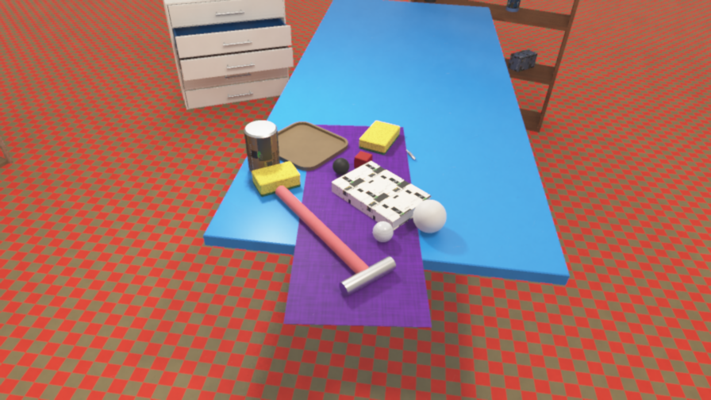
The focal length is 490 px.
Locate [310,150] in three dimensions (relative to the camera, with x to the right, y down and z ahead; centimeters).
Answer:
(-11.2, -12.4, 121.8)

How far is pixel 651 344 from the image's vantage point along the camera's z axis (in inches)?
60.60

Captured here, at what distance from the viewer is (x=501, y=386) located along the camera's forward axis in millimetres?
1406

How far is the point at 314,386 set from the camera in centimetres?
139.0

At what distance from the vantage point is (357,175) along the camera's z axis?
1.097 m

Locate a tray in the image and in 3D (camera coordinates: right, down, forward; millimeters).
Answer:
[309, 145], at (-118, -138, 1235)

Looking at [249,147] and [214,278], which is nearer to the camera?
[249,147]

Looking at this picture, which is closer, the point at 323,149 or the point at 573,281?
the point at 323,149

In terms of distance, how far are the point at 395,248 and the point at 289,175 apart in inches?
11.69

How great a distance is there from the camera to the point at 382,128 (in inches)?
49.76

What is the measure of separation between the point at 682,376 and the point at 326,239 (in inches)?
48.70

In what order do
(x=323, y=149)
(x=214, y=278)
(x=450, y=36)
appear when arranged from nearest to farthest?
(x=323, y=149) → (x=214, y=278) → (x=450, y=36)

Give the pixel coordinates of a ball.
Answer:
(429,216)

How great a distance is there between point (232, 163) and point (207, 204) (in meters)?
0.311

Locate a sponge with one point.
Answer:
(275, 178)

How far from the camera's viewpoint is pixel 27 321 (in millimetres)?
1536

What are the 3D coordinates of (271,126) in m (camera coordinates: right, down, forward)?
(-0.188, -0.165, 1.094)

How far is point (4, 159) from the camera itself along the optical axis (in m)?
2.205

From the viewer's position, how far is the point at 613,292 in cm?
170.5

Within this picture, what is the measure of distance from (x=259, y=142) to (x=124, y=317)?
34.52 inches

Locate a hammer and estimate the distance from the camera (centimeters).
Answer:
(339, 248), 91.6 centimeters
